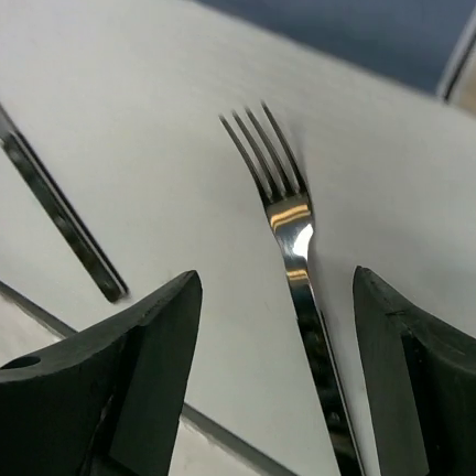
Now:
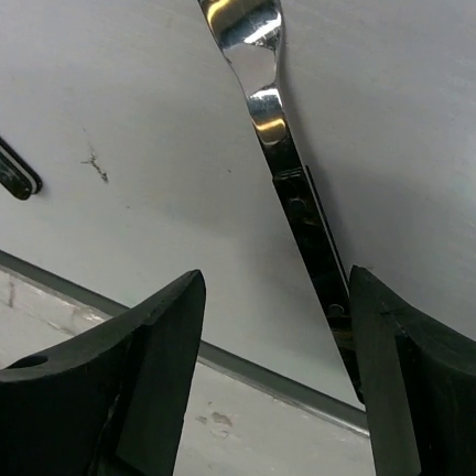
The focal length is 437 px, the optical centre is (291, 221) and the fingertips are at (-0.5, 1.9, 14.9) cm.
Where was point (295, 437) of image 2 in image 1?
out of view
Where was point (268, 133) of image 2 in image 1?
[296, 281]
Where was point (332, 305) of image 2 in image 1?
[332, 414]
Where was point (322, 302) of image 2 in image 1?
[324, 411]
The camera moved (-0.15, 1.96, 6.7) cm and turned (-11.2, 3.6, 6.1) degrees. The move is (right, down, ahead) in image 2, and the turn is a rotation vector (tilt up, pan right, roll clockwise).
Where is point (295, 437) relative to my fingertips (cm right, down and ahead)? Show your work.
Same point in image 1: out of view, so can't triangulate
Estimated depth ≈ 21.6 cm
Right of the camera = (x - centre x) × depth / focal length = (295 - 291) × 21.6 / 437 = 0.2 cm
Down from the camera = (y - centre y) × depth / focal length = (437 - 221) × 21.6 / 437 = 10.7 cm
From the fingertips = (right, down, depth) - fingertips = (0.2, 10.7, 21.6) - (-0.5, 1.9, 14.9) = (0.7, 8.8, 6.7) cm
Between the fingers? no
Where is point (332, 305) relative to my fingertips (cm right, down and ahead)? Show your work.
Same point in image 1: (332, 414)
Lens distortion: small
Without the rotation = (332, 414) rotated by (11.2, -3.6, -6.1) degrees = (317, 315)
Disparity in x = 317 - 332 = -15 px
Pixels from centre = 317 - 291 = 26 px
Depth = (focal length × move right - pixels from centre × move ahead) / disparity = (437 × (-0.15) - 26 × 6.7) / (-15) = (-65.55 - 174.2) / (-15) = -239.75 / (-15) = 16.0 cm
Right of the camera = (x - centre x) × depth / focal length = (332 - 291) × 16.0 / 437 = 1.5 cm
Down from the camera = (y - centre y) × depth / focal length = (305 - 221) × 16.0 / 437 = 3.1 cm
From the fingertips = (right, down, depth) - fingertips = (1.5, 3.1, 16.0) - (-0.5, 1.9, 14.9) = (2.0, 1.2, 1.1) cm
Between the fingers? maybe
